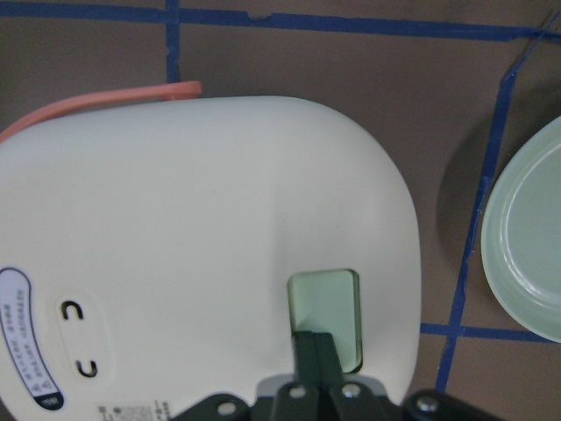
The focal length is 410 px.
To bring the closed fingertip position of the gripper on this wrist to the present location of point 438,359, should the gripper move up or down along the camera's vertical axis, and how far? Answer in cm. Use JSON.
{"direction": "down", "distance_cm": 7.5}

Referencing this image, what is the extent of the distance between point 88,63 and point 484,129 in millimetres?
300

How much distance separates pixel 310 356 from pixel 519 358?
30.7cm

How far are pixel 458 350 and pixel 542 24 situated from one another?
0.876 feet

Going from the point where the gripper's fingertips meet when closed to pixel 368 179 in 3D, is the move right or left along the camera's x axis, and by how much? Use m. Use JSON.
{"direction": "right", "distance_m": 0.019}

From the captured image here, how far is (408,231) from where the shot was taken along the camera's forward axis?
152 millimetres

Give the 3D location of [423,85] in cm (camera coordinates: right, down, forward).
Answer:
(10.1, -8.9, 29.5)

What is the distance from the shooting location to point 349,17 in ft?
0.93

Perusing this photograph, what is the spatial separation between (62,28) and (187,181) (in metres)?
0.24

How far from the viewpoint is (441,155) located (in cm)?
31.0

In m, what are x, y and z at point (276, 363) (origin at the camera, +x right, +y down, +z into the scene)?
(-0.004, 0.060, 0.156)

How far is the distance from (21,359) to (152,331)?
0.182 feet

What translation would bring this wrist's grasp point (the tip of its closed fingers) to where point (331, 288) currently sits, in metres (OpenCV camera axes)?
(0.006, -0.030, -0.012)

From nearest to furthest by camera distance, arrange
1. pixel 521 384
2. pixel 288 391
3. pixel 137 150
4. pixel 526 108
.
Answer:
pixel 288 391 → pixel 137 150 → pixel 526 108 → pixel 521 384

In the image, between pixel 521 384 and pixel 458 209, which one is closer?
pixel 458 209

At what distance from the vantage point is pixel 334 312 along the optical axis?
0.15 meters

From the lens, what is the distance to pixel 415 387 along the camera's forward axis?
37.2cm

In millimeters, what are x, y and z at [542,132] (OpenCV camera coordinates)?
(179, -52, 282)

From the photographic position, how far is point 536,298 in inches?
12.87

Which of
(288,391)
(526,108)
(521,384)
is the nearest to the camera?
(288,391)

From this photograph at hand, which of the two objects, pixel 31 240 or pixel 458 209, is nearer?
pixel 31 240

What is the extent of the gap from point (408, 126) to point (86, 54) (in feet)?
0.81

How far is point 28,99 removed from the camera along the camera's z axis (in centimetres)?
31.3

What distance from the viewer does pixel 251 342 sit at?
0.15m

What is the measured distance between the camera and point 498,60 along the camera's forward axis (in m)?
0.29

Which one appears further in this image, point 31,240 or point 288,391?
point 31,240

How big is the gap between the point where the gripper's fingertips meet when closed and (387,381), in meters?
0.03
